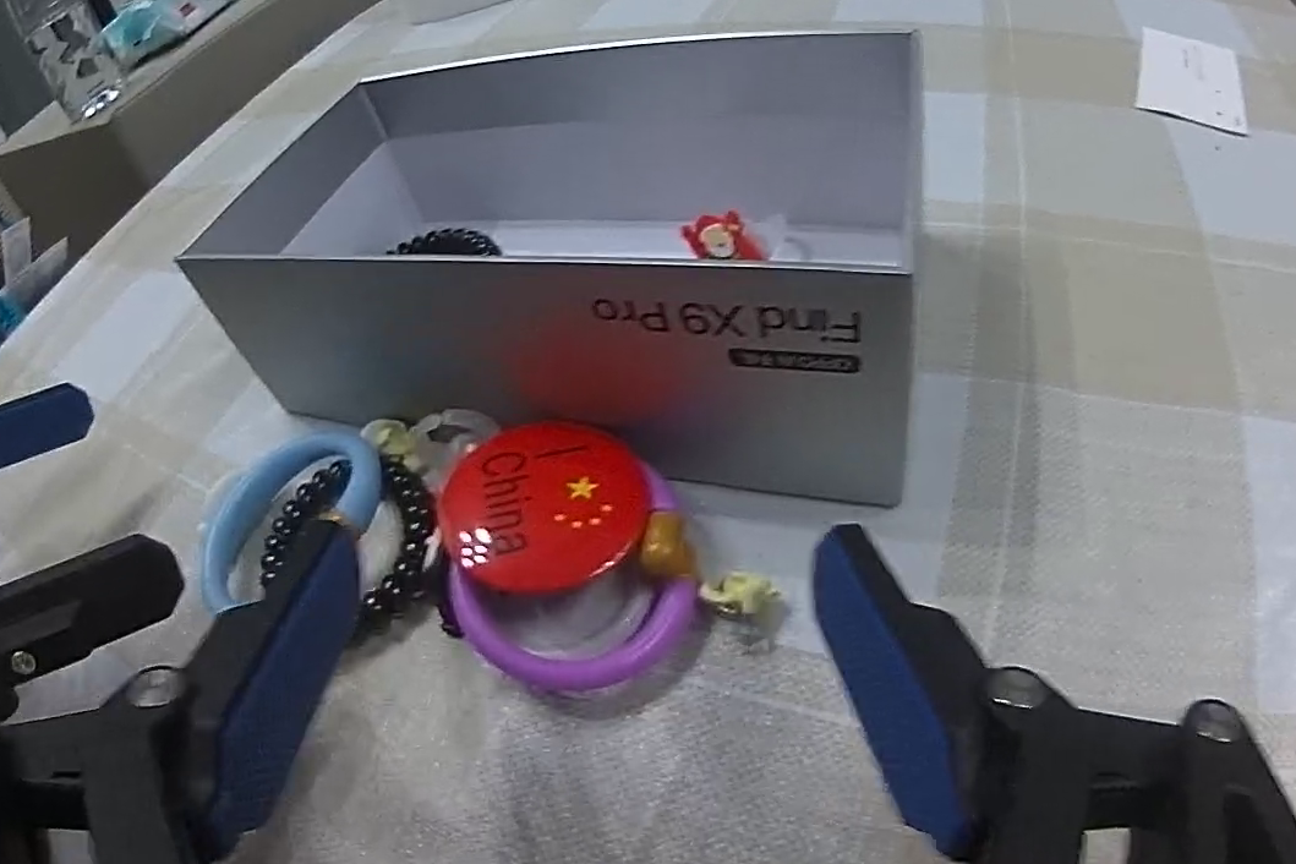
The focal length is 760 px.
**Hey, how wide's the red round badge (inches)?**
1.7 inches

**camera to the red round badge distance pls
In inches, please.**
5.7 inches

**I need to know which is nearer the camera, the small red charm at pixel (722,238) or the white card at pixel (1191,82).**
the small red charm

